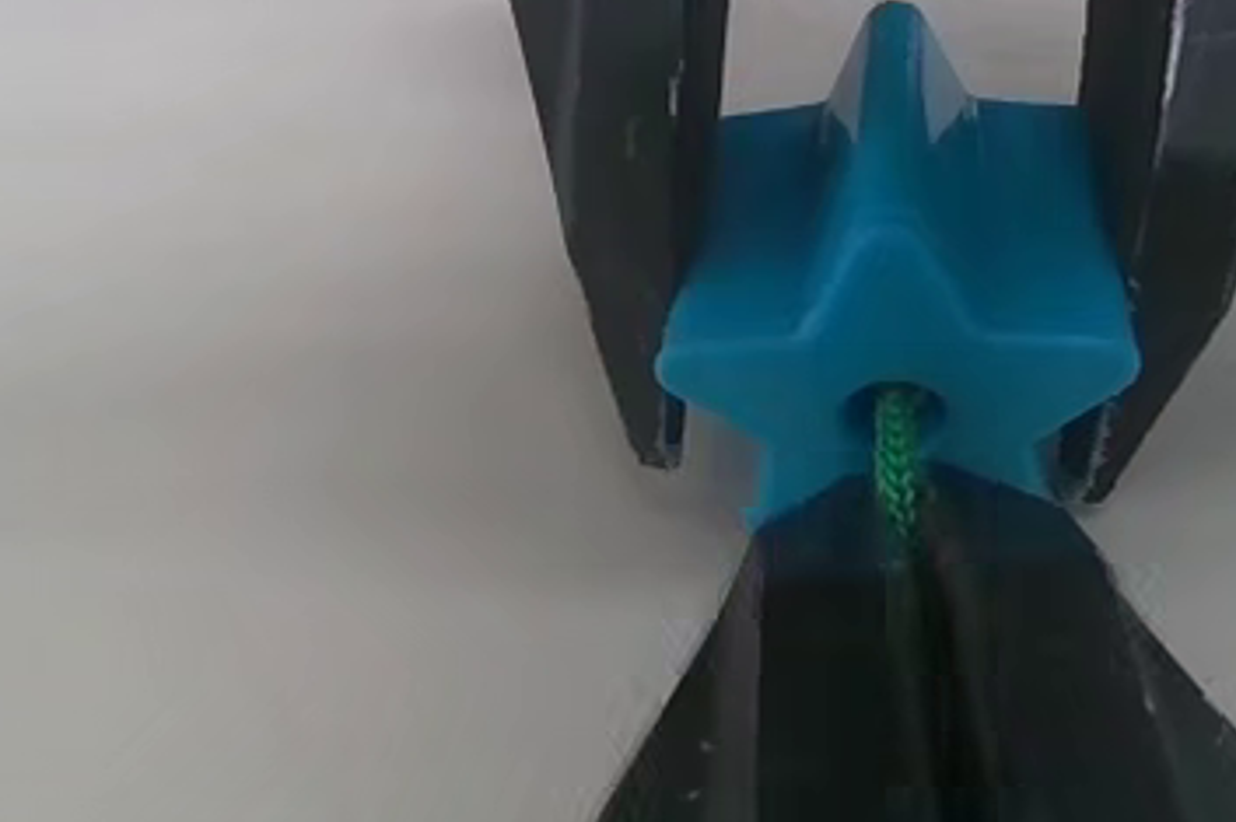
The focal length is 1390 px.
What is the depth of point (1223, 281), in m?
0.094
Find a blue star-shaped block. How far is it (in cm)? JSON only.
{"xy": [901, 236], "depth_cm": 8.5}
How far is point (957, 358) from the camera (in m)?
0.088
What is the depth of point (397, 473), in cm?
11.4
